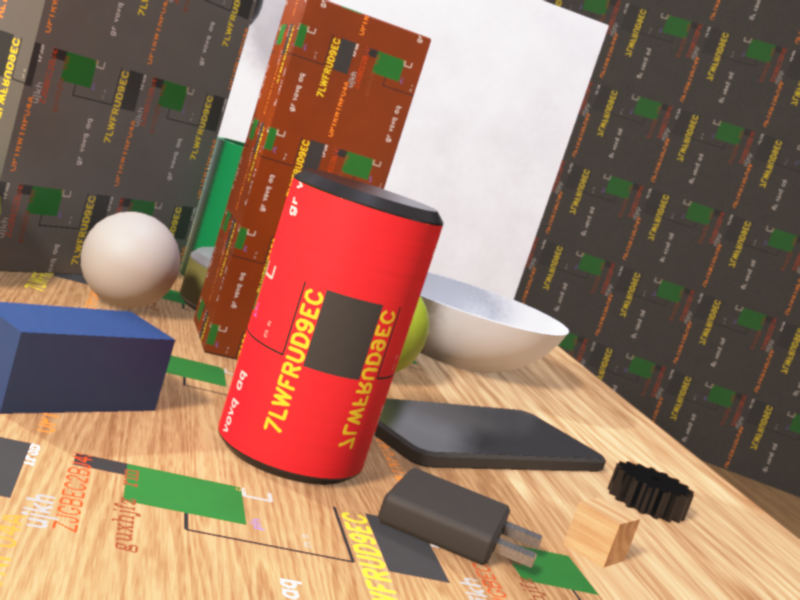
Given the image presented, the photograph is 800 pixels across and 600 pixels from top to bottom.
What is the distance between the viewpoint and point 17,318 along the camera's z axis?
0.38 m

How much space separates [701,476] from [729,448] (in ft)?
10.20

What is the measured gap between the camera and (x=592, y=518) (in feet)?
1.38

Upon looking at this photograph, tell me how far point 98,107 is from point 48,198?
0.205 ft

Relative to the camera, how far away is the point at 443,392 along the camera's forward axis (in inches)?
24.61

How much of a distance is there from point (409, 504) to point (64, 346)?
0.15m

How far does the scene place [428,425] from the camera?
51.0cm

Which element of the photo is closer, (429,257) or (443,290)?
(429,257)

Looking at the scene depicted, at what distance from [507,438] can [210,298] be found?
18.7 cm

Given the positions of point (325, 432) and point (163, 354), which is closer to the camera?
point (325, 432)

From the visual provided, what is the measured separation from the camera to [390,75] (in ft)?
1.74

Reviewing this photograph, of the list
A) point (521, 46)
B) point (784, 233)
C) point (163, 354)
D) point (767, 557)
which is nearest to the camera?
point (163, 354)

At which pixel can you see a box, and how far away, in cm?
(300, 123), 52.1 cm

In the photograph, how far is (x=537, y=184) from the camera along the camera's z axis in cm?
111.0

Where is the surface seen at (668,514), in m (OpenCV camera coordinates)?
(0.141, 0.112, 0.508)

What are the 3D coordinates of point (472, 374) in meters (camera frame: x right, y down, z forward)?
(0.053, 0.054, 0.704)

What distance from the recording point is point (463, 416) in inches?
21.66

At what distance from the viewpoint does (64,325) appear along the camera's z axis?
391 mm

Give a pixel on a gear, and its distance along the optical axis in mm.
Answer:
(650, 492), 505 mm
